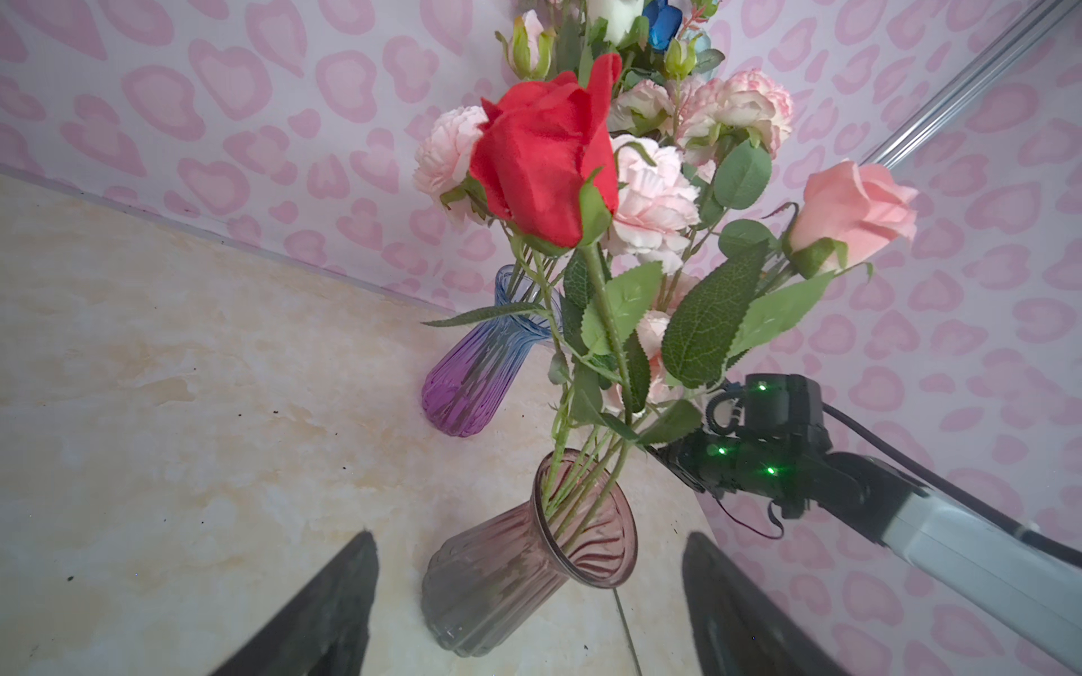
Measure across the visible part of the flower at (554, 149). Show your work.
Physical size ~ 4.4 cm
Edges: (475, 147), (612, 151)
Apparent size = sqrt((612 - 475)**2 + (151 - 147)**2) = 137 px
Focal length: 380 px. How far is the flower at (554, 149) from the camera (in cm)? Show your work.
Depth = focal length * physical size / apparent size = 380 * 4.4 / 137 = 12.2 cm
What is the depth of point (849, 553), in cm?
61.4
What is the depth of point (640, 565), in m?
0.571
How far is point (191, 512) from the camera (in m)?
0.324
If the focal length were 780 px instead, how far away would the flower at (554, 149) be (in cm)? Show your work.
Depth = focal length * physical size / apparent size = 780 * 4.4 / 137 = 25.1 cm
